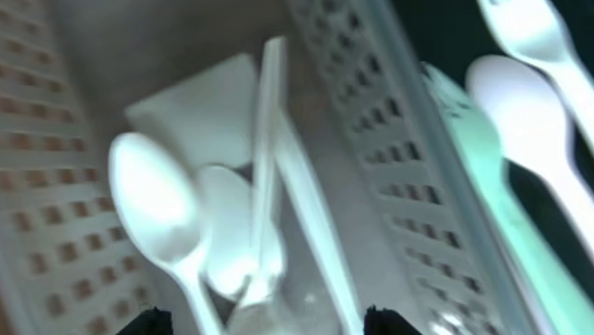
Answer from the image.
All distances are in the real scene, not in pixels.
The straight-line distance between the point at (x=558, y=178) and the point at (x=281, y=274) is 0.12 m.
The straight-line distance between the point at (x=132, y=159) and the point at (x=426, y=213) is 0.11 m.
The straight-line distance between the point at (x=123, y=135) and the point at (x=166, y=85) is 0.03 m.
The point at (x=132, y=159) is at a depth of 0.19 m.
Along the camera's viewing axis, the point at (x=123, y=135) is 0.21 m out.
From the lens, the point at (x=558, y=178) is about 0.21 m away.
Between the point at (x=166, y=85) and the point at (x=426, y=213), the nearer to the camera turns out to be the point at (x=426, y=213).
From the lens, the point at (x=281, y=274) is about 0.21 m away.
